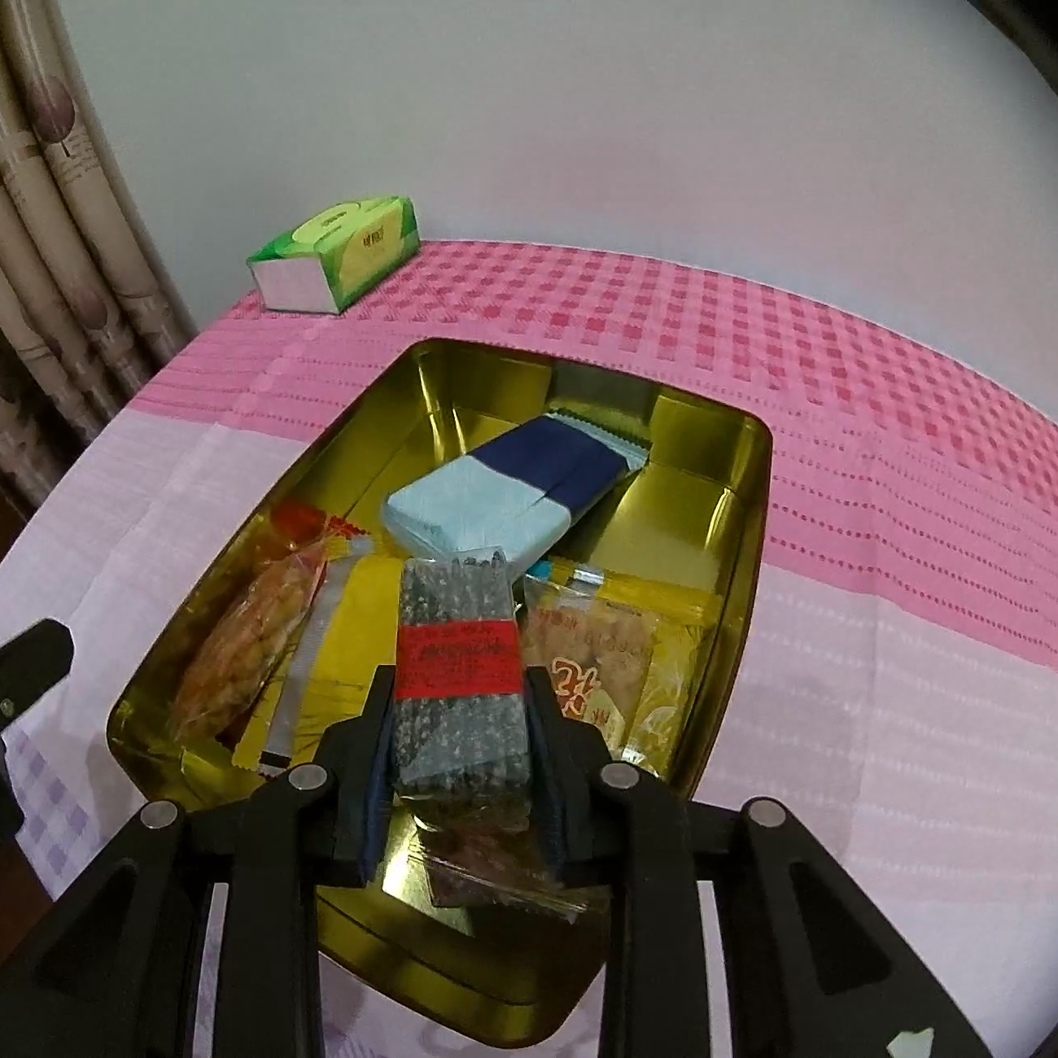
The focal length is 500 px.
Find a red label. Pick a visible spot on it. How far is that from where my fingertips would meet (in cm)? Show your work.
Where the fingertips would meet: pixel (460, 692), depth ≈ 12.9 cm
Red label: pixel (452, 659), depth ≈ 10.2 cm
Ahead = object depth − fingertip depth = 10.2 − 12.9 = -2.7 cm
Right of the fingertips ≈ -0.2 cm
Down from the fingertips ≈ -1.5 cm
Straight-line distance = √(ahead² + right² + down²) = √((-2.7)² + (-0.2)² + (-1.5)²) = 3.1 cm
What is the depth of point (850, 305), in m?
0.292
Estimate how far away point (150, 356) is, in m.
0.708
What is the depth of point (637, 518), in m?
0.214
